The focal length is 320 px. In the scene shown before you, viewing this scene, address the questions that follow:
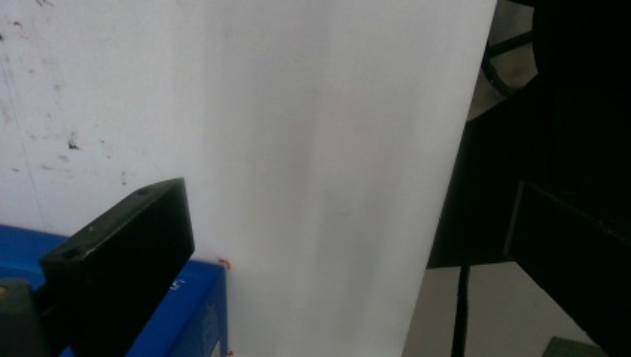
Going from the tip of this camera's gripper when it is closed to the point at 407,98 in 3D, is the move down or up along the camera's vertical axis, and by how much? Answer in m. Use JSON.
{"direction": "up", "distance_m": 0.054}

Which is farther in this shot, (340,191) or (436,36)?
(340,191)

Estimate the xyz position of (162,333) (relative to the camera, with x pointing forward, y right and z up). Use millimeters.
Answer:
(184, -88, -89)

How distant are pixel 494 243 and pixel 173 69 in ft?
1.111

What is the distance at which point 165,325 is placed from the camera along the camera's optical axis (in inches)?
7.48

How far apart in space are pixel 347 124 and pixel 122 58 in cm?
14.6

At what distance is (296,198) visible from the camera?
8.63 inches

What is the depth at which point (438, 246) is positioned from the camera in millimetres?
365

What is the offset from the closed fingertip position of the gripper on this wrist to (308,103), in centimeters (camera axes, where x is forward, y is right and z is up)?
(8.2, -1.4, 5.3)

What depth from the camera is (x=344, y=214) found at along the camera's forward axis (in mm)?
219

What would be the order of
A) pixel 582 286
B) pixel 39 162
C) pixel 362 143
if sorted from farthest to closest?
pixel 39 162 > pixel 362 143 > pixel 582 286

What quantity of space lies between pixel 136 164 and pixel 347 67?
159mm

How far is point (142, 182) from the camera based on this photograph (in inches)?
9.07

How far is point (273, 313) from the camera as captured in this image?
10.15 inches

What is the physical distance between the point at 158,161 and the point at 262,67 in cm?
9.9

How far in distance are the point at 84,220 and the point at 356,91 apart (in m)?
0.229

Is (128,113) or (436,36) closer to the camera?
(436,36)

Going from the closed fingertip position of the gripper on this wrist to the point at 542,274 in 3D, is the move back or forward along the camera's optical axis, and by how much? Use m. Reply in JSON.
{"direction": "back", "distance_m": 0.033}

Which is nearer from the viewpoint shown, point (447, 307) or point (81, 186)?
point (81, 186)

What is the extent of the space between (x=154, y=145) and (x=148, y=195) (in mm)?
155

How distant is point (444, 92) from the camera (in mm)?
183

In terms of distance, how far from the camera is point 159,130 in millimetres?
214

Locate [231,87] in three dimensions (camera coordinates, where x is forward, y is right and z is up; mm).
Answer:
(198, -52, 56)

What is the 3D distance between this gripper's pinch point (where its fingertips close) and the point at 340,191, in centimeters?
10.0

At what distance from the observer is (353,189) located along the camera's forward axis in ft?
0.694

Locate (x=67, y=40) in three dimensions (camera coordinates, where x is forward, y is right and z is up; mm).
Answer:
(201, -155, 87)

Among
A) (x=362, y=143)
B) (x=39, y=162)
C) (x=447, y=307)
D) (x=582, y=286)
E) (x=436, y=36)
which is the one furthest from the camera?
(x=447, y=307)
